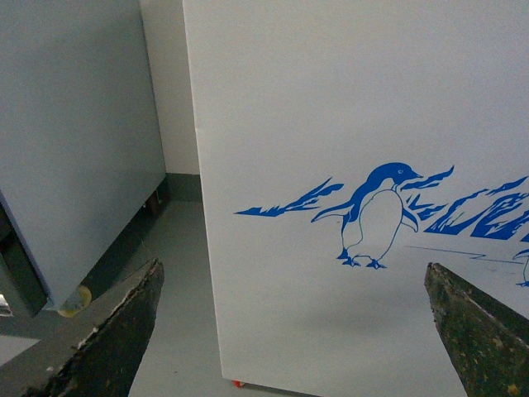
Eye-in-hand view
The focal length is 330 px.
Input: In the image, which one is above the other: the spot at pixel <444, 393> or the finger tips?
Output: the finger tips
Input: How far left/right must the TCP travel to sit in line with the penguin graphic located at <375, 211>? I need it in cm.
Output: 10.4 cm right
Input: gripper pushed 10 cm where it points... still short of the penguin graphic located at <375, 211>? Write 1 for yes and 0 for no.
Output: 1
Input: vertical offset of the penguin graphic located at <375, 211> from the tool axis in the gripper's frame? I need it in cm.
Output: 10.4 cm down
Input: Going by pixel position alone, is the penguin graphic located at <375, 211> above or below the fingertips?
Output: above
